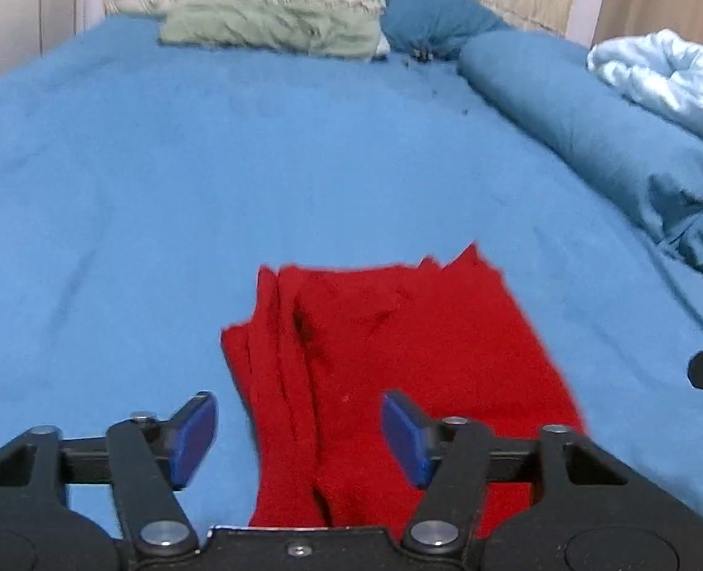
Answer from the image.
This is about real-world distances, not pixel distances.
(1) The point at 89,106 from the point at 532,465, distance? Roughly is fine.
Solution: ~29 inches.
(2) For my depth test, please say which of the point at 438,87 and the point at 89,106 is the farther object.
Solution: The point at 438,87.
(3) Less than 30 inches from the camera: is that where the point at 543,365 is?
Solution: Yes.
(4) Is the point at 240,250 or the point at 155,286 the nearer one?
Solution: The point at 155,286.
